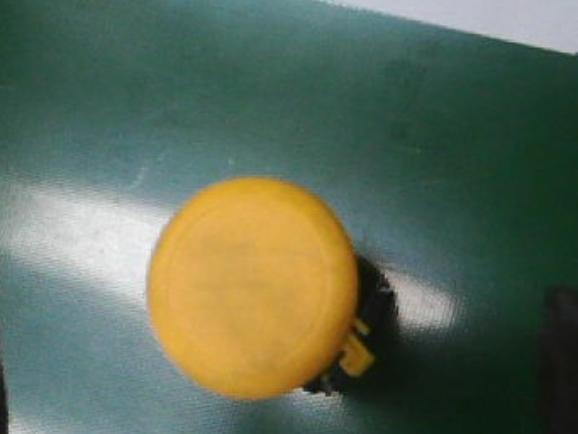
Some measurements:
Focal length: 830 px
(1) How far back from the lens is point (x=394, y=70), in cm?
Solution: About 22.2 cm from the camera.
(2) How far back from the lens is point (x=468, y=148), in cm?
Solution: About 21.7 cm from the camera.
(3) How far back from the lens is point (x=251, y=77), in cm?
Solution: About 22.8 cm from the camera.
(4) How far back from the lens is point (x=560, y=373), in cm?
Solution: About 11.2 cm from the camera.
